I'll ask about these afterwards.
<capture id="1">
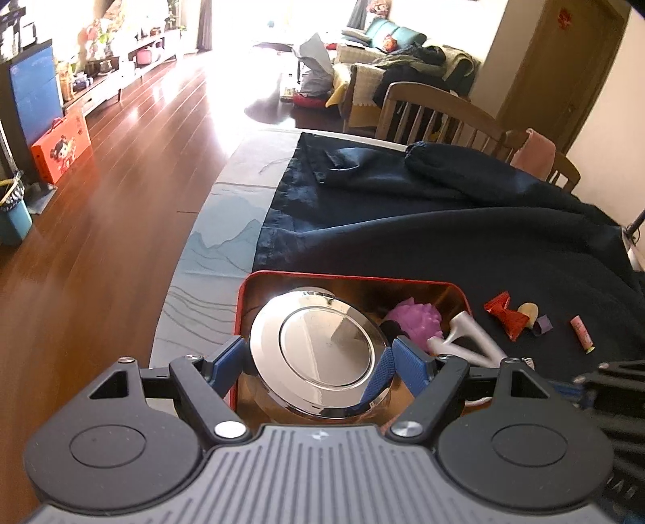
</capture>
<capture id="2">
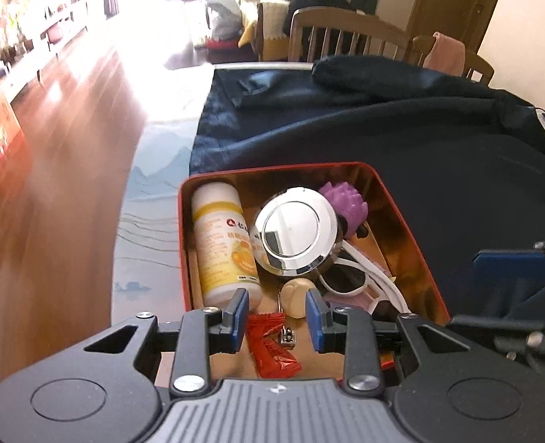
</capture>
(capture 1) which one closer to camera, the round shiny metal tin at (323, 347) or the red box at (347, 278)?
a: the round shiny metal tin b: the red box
a
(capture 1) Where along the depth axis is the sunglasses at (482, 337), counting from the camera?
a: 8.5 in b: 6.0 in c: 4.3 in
b
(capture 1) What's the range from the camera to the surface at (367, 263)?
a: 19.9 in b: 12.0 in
b
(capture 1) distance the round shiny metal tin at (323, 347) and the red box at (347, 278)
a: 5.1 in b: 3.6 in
b
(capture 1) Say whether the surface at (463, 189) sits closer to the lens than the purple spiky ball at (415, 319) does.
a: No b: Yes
a
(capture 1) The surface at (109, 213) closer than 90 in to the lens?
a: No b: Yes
b
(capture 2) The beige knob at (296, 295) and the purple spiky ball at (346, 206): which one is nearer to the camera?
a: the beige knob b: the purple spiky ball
a
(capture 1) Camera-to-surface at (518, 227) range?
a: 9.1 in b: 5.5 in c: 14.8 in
c
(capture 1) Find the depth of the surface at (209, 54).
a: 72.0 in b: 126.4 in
b
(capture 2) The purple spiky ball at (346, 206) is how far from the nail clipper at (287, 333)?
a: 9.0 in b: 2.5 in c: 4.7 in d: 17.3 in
c
